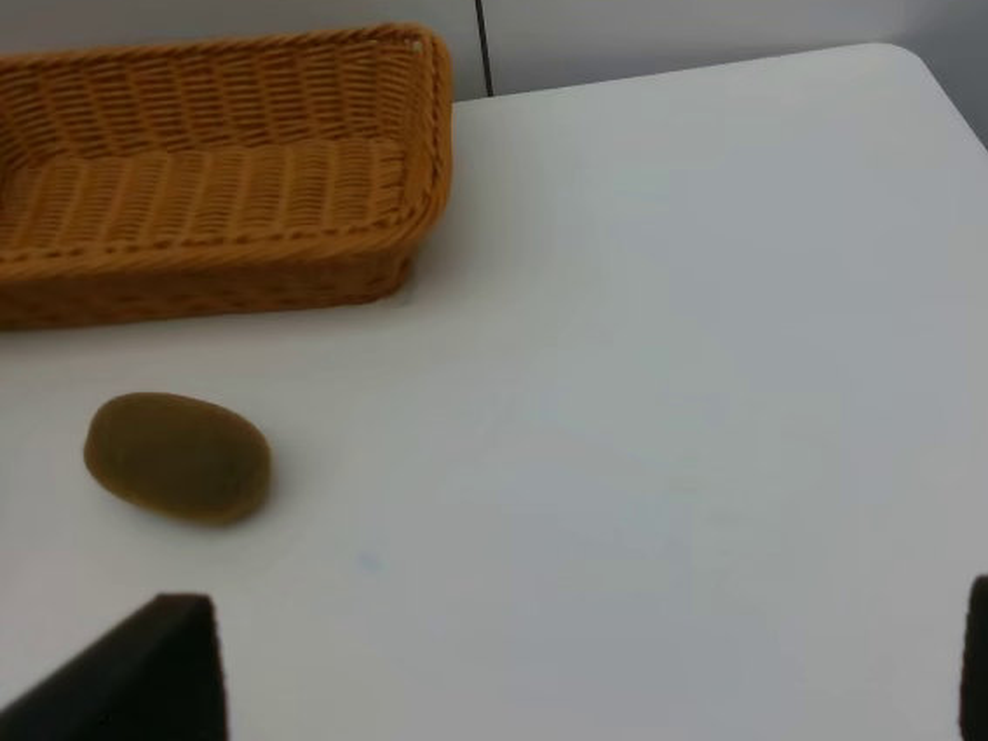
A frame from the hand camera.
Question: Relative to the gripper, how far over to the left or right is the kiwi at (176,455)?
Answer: Left by 157mm.

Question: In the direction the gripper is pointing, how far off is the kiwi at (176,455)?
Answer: 286mm.

